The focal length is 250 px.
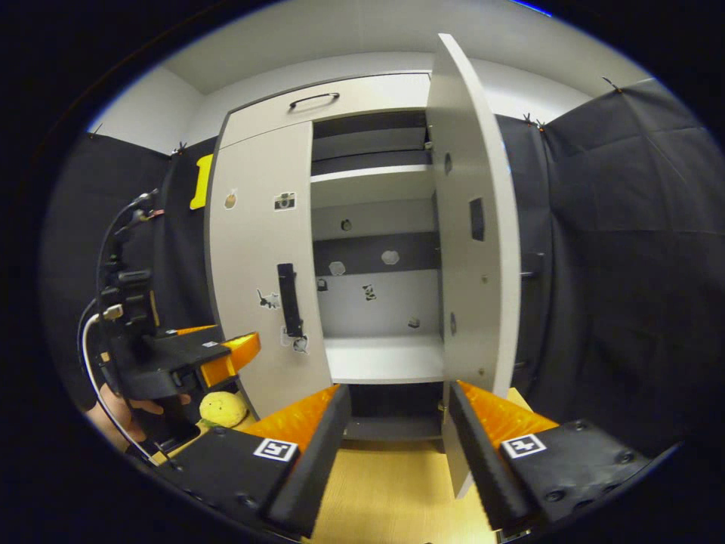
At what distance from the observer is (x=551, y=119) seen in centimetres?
72.2

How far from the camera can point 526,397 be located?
95.6cm

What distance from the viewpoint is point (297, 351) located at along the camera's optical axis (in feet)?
1.523

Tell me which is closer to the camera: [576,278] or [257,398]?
[257,398]

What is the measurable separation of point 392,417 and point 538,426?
2.000 feet

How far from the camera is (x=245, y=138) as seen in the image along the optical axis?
0.433 m

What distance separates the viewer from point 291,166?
41.9 centimetres

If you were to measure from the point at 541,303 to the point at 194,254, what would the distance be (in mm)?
1602

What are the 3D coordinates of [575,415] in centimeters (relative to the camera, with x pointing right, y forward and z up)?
(95.3, 59.0, -76.8)

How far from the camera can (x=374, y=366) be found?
51.7 cm

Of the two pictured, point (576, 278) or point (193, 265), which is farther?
point (193, 265)

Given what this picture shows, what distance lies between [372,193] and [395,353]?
1.515ft

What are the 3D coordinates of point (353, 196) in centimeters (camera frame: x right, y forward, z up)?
(-2.7, 60.6, 22.2)

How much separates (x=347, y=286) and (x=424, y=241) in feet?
0.917

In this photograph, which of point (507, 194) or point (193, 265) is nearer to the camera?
point (507, 194)

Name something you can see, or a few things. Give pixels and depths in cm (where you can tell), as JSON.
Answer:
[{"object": "yellow plush toy", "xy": [221, 408], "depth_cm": 63.5}, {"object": "wooden floor", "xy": [387, 491]}]

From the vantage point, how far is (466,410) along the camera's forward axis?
0.304 ft

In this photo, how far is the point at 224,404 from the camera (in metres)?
0.653
